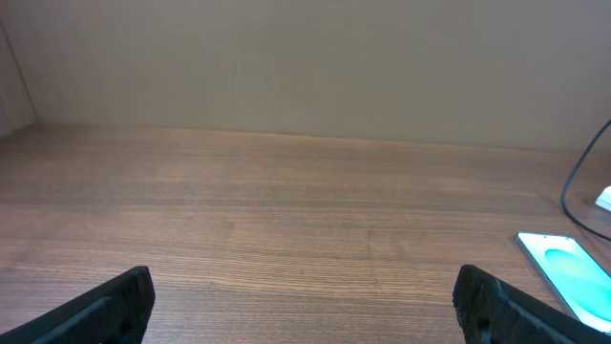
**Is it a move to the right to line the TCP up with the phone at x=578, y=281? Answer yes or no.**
yes

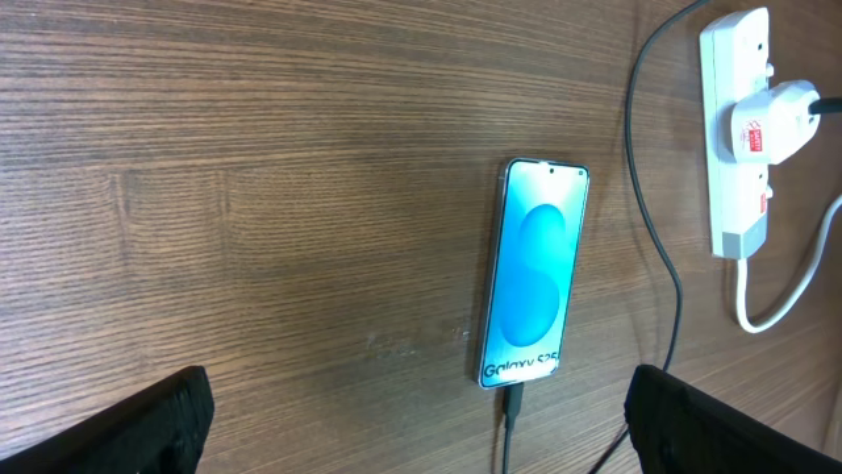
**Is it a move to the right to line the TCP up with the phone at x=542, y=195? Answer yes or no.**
yes

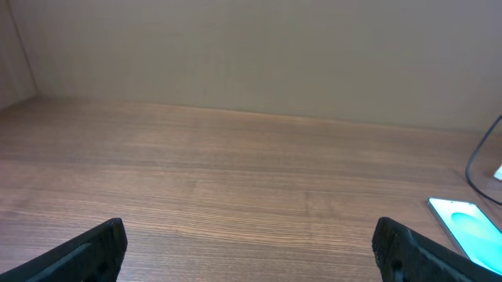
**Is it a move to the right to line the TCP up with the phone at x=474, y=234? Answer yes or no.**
yes

